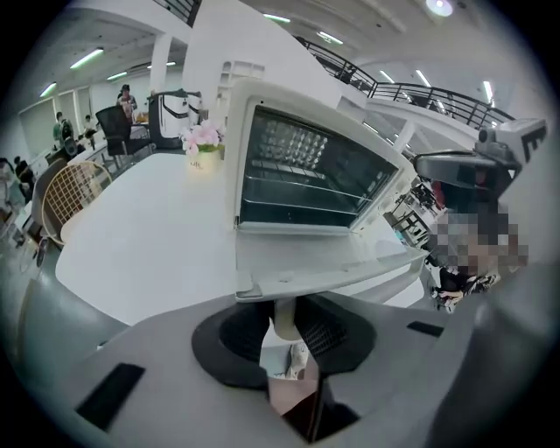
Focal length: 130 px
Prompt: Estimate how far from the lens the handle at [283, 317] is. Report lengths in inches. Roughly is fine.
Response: 3 inches

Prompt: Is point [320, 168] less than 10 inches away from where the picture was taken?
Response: no

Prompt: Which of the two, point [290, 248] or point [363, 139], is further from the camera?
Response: point [290, 248]

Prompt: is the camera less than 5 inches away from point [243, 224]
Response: no

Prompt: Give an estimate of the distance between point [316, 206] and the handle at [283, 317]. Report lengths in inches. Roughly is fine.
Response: 10 inches

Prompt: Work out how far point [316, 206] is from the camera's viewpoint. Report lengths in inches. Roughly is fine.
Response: 12 inches

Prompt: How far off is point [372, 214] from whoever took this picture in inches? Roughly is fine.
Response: 13 inches

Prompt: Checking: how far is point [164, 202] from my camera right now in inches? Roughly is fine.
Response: 11 inches

